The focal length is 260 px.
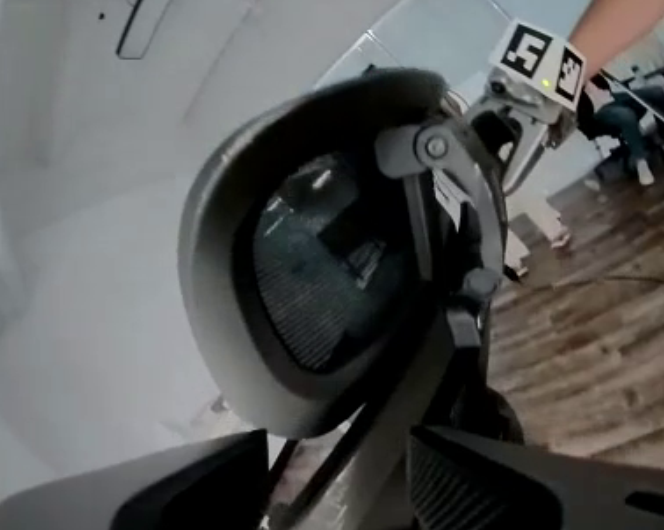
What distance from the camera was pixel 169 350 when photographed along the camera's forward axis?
65.41 inches

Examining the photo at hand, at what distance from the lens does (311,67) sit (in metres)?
2.504

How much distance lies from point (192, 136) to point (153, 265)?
1.873 m

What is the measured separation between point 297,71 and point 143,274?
8.047 ft

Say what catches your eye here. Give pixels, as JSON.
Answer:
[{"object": "mesh backrest", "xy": [308, 272]}]

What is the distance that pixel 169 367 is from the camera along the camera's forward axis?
5.236ft

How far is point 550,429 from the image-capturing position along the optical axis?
2.214ft

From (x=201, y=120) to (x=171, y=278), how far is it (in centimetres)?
202.2

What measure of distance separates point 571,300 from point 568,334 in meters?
0.230

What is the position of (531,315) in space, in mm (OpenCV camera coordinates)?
(1081, 241, 1207)

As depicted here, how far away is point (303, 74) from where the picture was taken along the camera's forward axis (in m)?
2.547

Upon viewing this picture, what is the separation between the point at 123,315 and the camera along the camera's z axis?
1.578 m

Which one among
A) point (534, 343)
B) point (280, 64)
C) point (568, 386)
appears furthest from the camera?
point (280, 64)

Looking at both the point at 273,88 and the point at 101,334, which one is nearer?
the point at 101,334

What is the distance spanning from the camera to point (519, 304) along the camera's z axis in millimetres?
1349

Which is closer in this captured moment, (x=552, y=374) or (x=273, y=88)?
(x=552, y=374)

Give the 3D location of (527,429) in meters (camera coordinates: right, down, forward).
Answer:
(0.756, 0.607, 0.744)

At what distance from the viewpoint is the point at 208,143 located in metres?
2.972
